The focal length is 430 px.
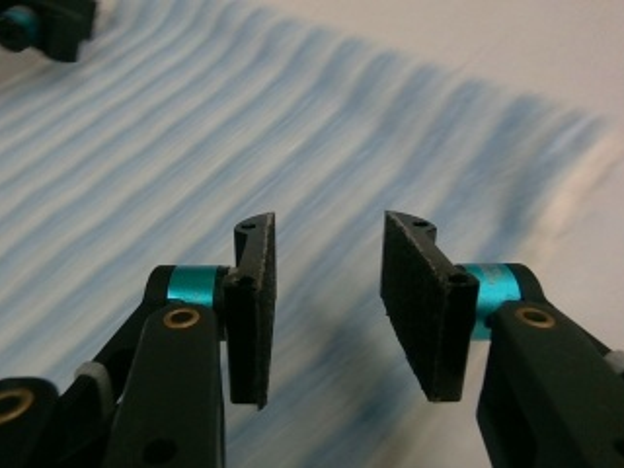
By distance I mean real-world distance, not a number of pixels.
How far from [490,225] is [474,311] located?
0.08 metres

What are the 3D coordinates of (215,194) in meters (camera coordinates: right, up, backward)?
(-0.038, 0.016, -0.164)

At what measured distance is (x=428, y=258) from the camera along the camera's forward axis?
0.08m

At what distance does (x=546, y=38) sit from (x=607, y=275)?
12.1 centimetres

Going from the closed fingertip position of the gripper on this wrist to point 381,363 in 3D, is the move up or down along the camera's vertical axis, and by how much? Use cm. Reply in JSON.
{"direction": "down", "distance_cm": 3.0}

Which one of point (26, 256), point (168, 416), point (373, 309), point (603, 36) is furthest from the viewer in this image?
point (603, 36)

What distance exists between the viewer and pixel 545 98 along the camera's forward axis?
17.3 centimetres

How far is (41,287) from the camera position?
0.486ft

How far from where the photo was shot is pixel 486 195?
5.87 inches

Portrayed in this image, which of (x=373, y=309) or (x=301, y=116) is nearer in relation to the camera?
(x=373, y=309)

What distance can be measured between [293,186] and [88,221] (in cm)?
8.3

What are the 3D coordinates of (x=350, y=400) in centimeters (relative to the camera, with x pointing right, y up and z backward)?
(1.0, -4.5, -11.5)

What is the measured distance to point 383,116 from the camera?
7.01 inches

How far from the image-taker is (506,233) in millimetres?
140

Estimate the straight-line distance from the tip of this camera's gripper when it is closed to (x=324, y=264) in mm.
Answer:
28

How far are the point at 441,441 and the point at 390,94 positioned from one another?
13.6 cm

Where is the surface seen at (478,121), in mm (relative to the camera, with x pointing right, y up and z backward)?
(65, 44, -170)

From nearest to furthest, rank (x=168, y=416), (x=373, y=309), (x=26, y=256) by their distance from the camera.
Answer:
1. (x=168, y=416)
2. (x=373, y=309)
3. (x=26, y=256)

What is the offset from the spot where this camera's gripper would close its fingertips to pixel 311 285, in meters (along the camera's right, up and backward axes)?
(-0.002, -0.010, -0.024)

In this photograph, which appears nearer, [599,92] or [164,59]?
[599,92]

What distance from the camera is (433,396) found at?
0.08m

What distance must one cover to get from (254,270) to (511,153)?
0.12m

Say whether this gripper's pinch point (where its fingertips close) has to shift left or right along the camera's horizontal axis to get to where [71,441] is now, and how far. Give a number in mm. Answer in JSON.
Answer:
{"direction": "left", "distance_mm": 34}

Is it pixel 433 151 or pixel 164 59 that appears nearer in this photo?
pixel 433 151

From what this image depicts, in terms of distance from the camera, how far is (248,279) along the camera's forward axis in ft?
0.24

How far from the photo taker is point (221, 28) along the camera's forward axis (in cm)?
23.5

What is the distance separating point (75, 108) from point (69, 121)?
1.0cm
